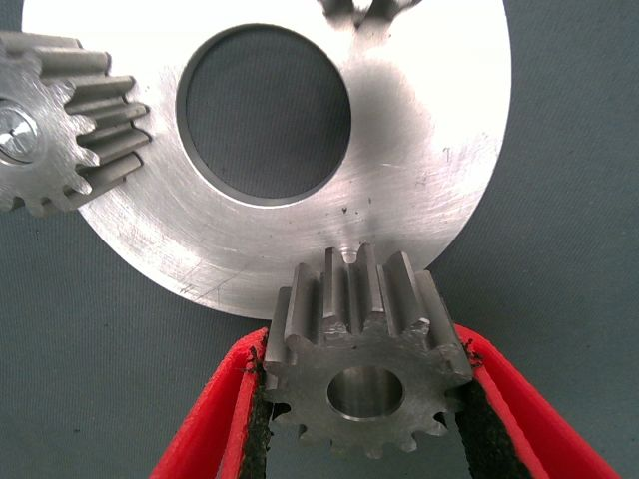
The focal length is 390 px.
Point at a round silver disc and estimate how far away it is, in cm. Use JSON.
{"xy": [426, 75], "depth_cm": 10.3}
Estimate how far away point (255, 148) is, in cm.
11.9
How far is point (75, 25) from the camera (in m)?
0.101
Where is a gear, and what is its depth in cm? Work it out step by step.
Position in the image: (364, 359)
Endpoints: (270, 328), (472, 376)
Span in pixels = sqrt((472 - 270)^2 + (376 - 328)^2) = 208 px
Actual span ≈ 4.1 cm
Depth = focal length * actual span / span in pixels = 390 * 4.1 / 208 = 7.7 cm
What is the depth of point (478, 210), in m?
0.124
